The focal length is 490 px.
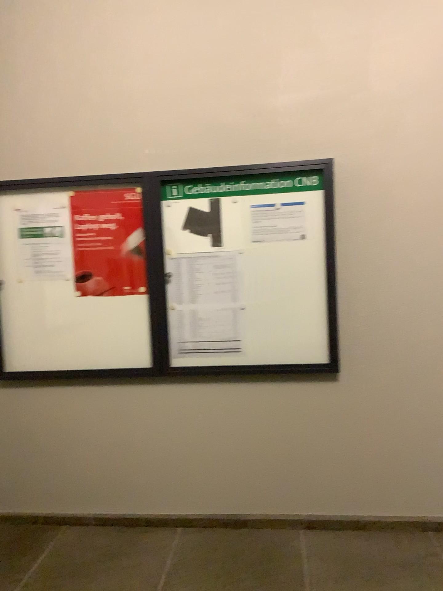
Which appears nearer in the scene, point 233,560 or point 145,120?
point 233,560

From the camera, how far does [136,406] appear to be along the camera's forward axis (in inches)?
110

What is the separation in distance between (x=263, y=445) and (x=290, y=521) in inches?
17.4

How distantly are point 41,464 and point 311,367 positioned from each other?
1662 mm

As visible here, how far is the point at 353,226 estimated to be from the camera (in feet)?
8.52

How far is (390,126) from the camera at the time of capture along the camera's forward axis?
2.54 metres

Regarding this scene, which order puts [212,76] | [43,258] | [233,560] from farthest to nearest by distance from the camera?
[43,258], [212,76], [233,560]

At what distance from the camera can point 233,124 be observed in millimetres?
2621

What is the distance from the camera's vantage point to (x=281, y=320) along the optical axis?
2662mm

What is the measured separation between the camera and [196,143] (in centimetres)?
265

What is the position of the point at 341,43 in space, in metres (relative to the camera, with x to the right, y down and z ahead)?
(0.62, -1.26, 2.53)

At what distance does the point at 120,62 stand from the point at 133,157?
0.51 m

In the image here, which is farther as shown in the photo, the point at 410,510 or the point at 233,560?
the point at 410,510

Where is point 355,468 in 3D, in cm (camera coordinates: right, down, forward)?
(74, 98, 268)

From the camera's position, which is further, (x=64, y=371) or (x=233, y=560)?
(x=64, y=371)

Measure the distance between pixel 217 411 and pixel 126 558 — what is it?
2.83ft

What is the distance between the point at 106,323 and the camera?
9.06 ft

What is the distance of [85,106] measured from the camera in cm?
269

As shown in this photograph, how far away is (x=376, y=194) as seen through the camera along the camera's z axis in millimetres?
2572

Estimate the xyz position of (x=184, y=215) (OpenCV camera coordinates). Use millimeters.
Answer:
(-196, -405, 2676)

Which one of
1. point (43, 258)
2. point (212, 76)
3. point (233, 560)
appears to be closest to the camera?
point (233, 560)

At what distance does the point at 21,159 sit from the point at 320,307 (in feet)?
6.09

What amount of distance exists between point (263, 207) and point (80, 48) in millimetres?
1320
